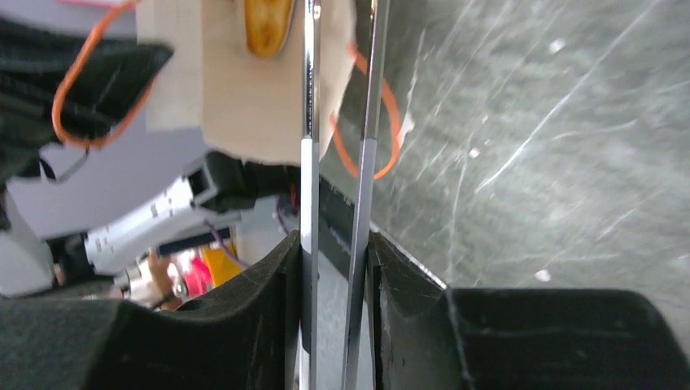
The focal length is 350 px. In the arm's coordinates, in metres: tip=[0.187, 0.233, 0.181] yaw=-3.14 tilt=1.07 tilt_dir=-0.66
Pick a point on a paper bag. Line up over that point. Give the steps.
Paper bag: pixel (226, 91)
Spot straight below the gripper: (550, 177)
Offset right in the image ≈ -0.250 m
Offset up in the image ≈ 0.055 m
Image right, in the arm's axes = (cos(yaw), sin(yaw)) = (cos(-3.14), sin(-3.14)) = (-1.000, -0.002)
Image up, in the arm's axes = (-sin(yaw), cos(yaw)) = (0.002, -1.000)
Move = offset right × image right + offset up × image up = -0.250 × (-1.000, -0.002) + 0.055 × (0.002, -1.000) = (0.250, -0.054) m
Goal = tip + move = (0.187, 0.233) + (0.250, -0.054) = (0.437, 0.179) m
Length of the move = √(0.250² + (-0.054)²) = 0.256 m
Lined up before the move (within 0.02 m)? 0.256 ≥ 0.02, so no
